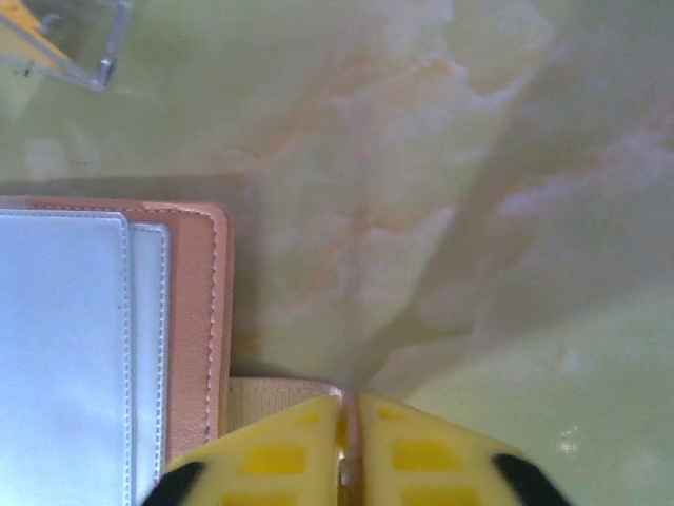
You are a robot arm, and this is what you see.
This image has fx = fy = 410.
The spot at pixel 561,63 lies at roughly 87 mm from the camera.
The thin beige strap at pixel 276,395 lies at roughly 102 mm from the camera.
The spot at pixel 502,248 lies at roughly 91 mm from the camera.
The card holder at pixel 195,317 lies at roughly 95 mm from the camera.
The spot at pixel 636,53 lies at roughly 84 mm from the camera.
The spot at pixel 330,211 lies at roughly 97 mm from the camera.
